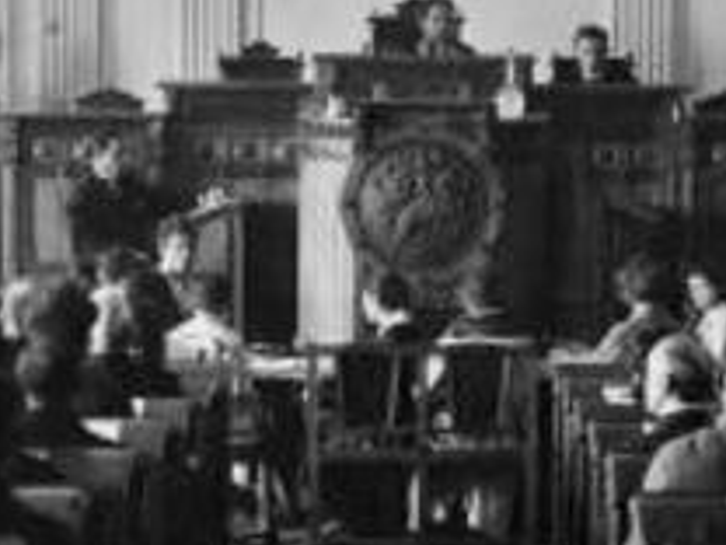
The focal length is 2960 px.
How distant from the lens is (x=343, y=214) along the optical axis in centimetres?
1303

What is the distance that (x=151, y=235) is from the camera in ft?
46.8

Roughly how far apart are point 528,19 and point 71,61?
2600 mm

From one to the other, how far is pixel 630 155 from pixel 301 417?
3939 millimetres

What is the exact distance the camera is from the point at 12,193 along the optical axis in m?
15.0

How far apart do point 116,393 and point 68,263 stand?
244 inches

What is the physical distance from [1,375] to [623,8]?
35.9 ft

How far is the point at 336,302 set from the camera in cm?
1322

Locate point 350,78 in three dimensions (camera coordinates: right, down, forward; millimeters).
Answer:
(-58, -923, 14085)

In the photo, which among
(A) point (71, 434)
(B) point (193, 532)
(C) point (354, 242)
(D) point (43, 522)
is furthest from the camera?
(C) point (354, 242)

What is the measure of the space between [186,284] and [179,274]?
249 mm

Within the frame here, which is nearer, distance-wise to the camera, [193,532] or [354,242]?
[193,532]

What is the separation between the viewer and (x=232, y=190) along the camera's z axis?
1472 centimetres

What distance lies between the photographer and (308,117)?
44.6 ft

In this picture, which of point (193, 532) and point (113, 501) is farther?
point (193, 532)

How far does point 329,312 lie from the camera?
13280mm

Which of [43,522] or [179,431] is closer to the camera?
[43,522]

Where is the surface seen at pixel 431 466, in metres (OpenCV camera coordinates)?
(0.24, 0.68, 10.47)

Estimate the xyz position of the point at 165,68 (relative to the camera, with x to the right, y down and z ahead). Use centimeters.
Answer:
(-111, -115, 1674)

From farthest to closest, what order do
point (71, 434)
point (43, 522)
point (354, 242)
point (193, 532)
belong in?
1. point (354, 242)
2. point (193, 532)
3. point (71, 434)
4. point (43, 522)

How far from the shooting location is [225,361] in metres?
10.6

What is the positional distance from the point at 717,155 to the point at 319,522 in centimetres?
484

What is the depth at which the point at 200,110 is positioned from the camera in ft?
48.6
